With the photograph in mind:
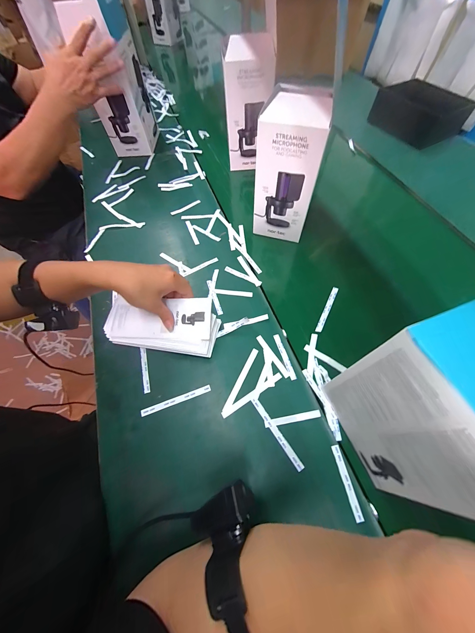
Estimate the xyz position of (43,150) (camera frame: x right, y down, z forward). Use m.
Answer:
(-0.494, -0.423, 0.582)

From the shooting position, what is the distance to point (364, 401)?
27.8cm

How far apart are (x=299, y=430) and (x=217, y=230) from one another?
0.479 m

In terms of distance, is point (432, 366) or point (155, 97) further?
point (155, 97)

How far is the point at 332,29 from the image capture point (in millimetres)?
819

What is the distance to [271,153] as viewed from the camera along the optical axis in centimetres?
40.7

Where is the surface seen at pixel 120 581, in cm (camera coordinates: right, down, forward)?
(-13.3, 30.1, 26.0)

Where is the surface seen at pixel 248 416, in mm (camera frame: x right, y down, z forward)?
(19, 162, 370)

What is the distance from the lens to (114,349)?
1.403 ft

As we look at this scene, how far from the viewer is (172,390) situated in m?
0.393

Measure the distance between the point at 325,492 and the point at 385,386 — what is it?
19.2 centimetres

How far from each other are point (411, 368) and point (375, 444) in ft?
0.502

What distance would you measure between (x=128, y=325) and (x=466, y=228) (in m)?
0.870

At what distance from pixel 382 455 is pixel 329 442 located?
0.081 meters

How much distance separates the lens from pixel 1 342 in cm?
127.9

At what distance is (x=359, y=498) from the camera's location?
310 millimetres

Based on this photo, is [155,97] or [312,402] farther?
[155,97]

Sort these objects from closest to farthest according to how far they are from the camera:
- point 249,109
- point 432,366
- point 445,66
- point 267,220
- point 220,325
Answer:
point 432,366 < point 220,325 < point 267,220 < point 249,109 < point 445,66

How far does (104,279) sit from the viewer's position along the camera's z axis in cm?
33.2

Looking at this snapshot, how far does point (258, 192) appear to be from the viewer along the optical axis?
47.8 centimetres

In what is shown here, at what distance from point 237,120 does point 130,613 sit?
0.917m

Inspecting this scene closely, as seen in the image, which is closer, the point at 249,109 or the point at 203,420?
the point at 203,420

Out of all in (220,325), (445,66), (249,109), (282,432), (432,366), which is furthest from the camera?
(445,66)
